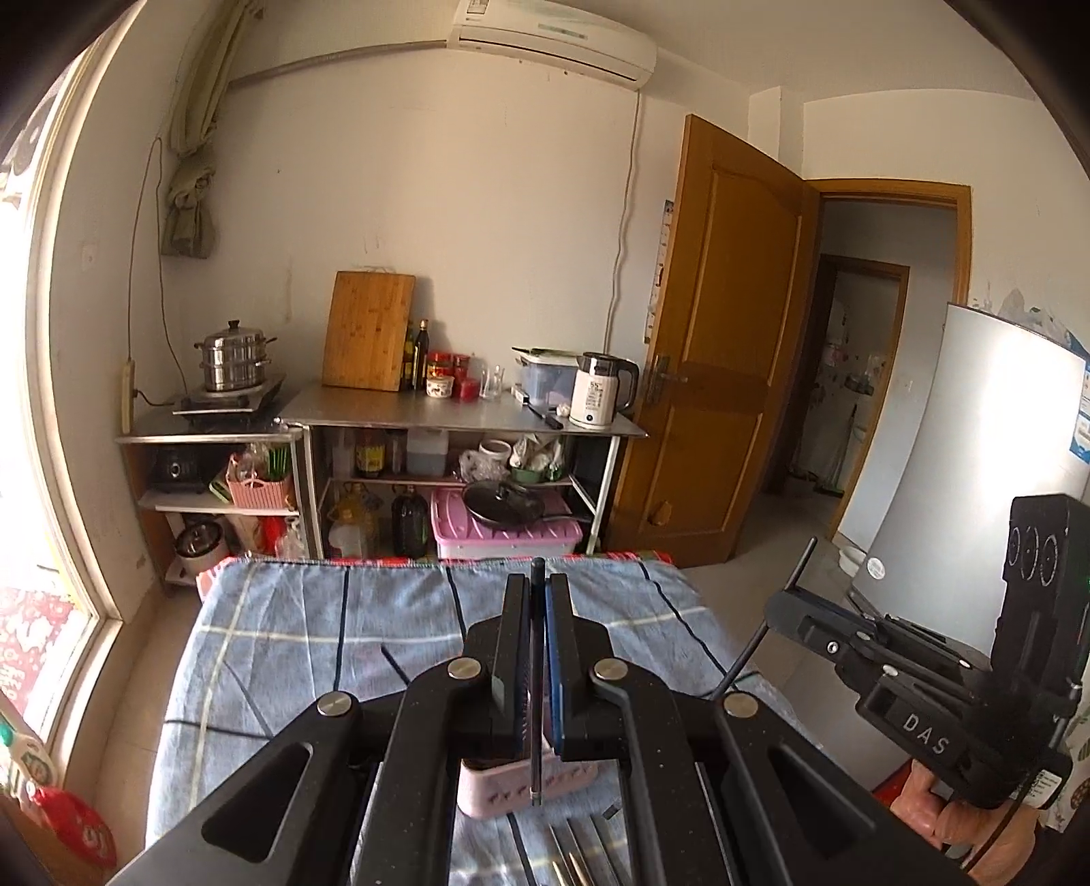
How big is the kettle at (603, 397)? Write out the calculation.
Real size ≈ 24.1 cm
Opposite edges: (600, 428), (609, 355)
Size in the image = √((609 - 600)² + (428 - 355)²) = 74 px
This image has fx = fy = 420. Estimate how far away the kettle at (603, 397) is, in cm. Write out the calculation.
Depth = focal length × real size / size in the image = 420 × 24.1 / 74 = 136.8 cm
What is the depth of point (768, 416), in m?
1.696
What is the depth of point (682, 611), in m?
0.618
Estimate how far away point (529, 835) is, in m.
0.283
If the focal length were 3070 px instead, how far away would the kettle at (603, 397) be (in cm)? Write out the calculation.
Depth = focal length × real size / size in the image = 3070 × 24.1 / 74 = 999.8 cm
